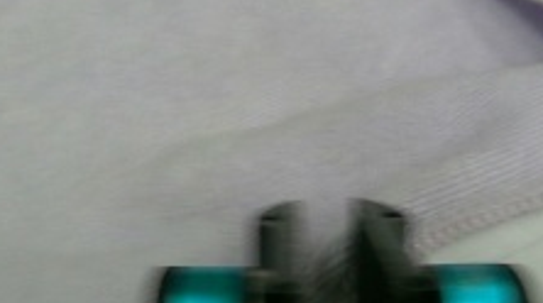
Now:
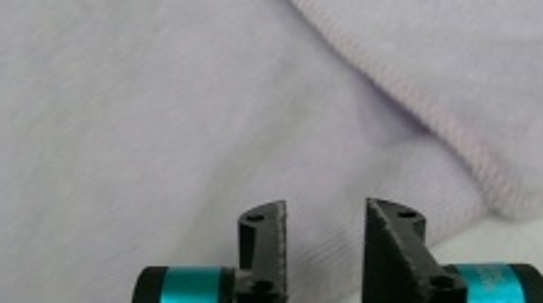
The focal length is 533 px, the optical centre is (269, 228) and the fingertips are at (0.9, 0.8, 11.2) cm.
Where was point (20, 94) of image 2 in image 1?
[148, 33]
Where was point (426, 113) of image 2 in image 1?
out of view
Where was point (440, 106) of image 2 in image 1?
out of view
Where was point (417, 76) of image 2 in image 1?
out of view
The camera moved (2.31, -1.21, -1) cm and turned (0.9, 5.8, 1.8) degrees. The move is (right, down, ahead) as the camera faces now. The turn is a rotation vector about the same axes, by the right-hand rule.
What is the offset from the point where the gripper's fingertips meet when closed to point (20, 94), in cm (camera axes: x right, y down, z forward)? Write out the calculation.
Same point in image 1: (148, 33)
Lens distortion: small
Without the rotation = (148, 33) rotated by (-0.9, -5.8, -1.8) degrees = (84, 42)
Shift in x = 84 - 20 = 64 px
Pixels from centre = 84 - 269 = -185 px
Depth = (focal length * move right - pixels from centre * move ahead) / shift = (533 * 2.31 - (-185) * (-1)) / 64 = (1231.23 - 185) / 64 = 1046.23 / 64 = 16.3 cm
Right of the camera = (x - centre x) * depth / focal length = (20 - 269) * 16.3 / 533 = -7.6 cm
Down from the camera = (y - centre y) * depth / focal length = (94 - 228) * 16.3 / 533 = -4.1 cm
From the fingertips = (right, down, depth) - fingertips = (-7.6, -4.1, 16.3) - (0.9, 0.8, 11.2) = (-8.5, -4.9, 5.1) cm
Between the fingers? no
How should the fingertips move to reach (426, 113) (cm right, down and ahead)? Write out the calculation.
Same point in image 1: out of view, so can't triangulate
Estimated depth ≈ 14.7 cm
Right of the camera = (x - centre x) * depth / focal length = (426 - 269) * 14.7 / 533 = 4.3 cm
Down from the camera = (y - centre y) * depth / focal length = (113 - 228) * 14.7 / 533 = -3.2 cm
From the fingertips = (right, down, depth) - fingertips = (4.3, -3.2, 14.7) - (0.9, 0.8, 11.2) = (3.4, -4.0, 3.5) cm
Between the fingers? no
